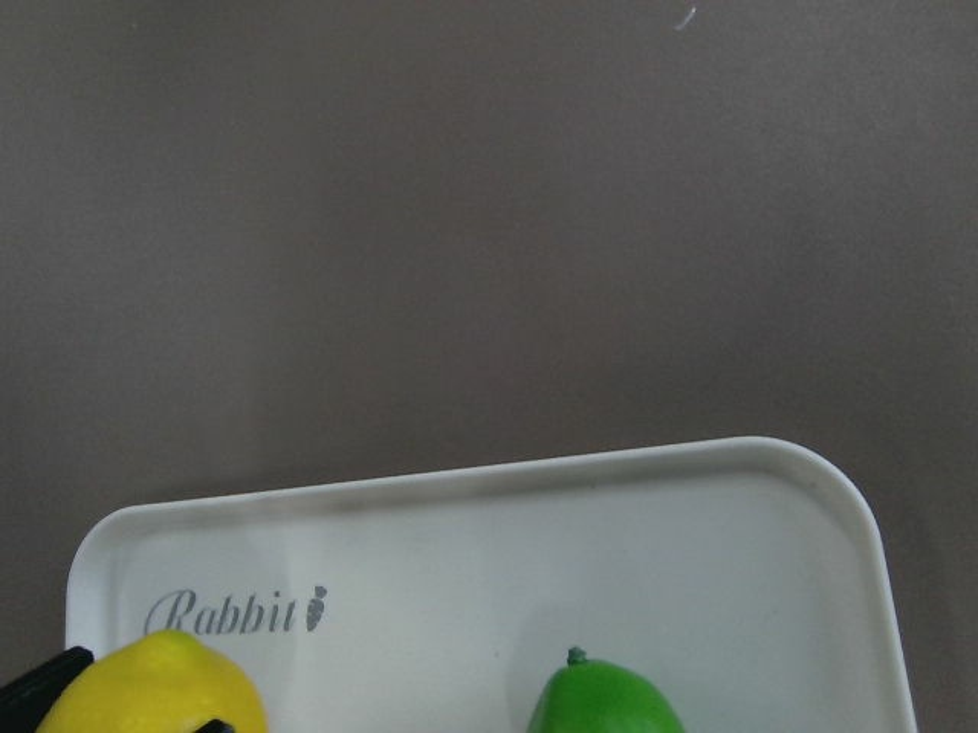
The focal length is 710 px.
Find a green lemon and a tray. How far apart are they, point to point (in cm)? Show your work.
Green lemon: pixel (592, 695), depth ≈ 19.8 cm
Tray: pixel (419, 602), depth ≈ 25.8 cm
Gap in the image plane ≈ 5.5 cm
Depth gap = 25.8 - 19.8 = 6.0 cm
Total distance = √(gap in the image plane² + depth gap²) = √(5.5² + 6.0²) = 8.1 cm
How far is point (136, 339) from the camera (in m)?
0.32
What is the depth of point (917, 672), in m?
0.21
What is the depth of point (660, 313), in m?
0.25
